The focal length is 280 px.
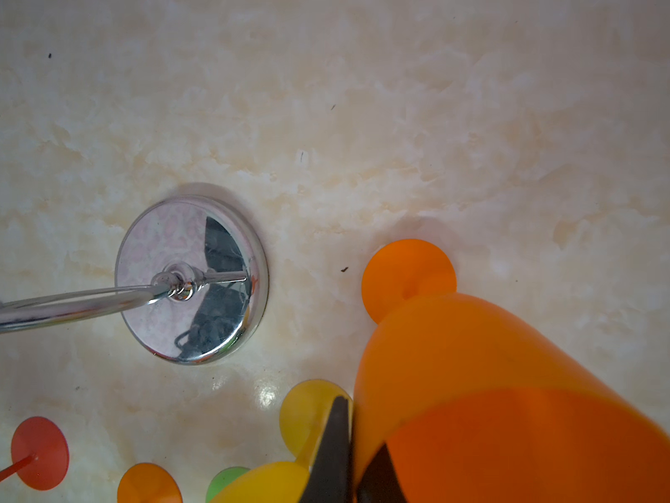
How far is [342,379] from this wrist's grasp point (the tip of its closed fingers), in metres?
0.17

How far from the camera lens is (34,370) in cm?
32.3

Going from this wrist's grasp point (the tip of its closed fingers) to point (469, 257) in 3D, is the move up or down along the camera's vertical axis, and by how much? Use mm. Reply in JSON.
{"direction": "up", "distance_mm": 46}

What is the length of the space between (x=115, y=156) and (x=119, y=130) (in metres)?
0.02

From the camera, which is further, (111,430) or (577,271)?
(111,430)

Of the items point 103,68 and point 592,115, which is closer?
point 592,115

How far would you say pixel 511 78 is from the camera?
0.22 metres

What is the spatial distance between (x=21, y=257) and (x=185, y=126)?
0.767 ft

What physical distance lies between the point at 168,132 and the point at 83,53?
4.93 inches

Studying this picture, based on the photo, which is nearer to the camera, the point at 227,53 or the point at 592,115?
the point at 592,115

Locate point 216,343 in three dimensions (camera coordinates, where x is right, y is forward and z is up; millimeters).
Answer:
(-104, 254, -77)

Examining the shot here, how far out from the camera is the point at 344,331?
0.25m

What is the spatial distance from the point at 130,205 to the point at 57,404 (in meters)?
0.22

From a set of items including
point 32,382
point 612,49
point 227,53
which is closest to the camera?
point 612,49

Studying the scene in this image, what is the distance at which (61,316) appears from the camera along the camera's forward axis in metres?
0.14

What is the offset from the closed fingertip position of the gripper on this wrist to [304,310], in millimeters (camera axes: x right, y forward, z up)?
(-31, 162, 1)

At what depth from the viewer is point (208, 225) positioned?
0.25 meters

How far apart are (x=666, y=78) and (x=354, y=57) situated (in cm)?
23.4

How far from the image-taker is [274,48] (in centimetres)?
25.8

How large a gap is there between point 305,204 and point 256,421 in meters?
0.20

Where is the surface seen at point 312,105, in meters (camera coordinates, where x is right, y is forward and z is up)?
(-0.019, 0.251, 0.121)

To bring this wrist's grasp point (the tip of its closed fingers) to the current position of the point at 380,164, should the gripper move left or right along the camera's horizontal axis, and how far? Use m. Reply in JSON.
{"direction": "right", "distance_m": 0.035}

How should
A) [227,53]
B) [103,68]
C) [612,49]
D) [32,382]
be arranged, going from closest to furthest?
[612,49], [227,53], [103,68], [32,382]

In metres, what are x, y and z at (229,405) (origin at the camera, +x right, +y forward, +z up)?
(-0.100, 0.274, -0.138)

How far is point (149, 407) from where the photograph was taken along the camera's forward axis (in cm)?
29.3

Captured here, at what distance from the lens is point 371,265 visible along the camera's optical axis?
0.24m

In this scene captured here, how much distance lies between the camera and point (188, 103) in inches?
10.90
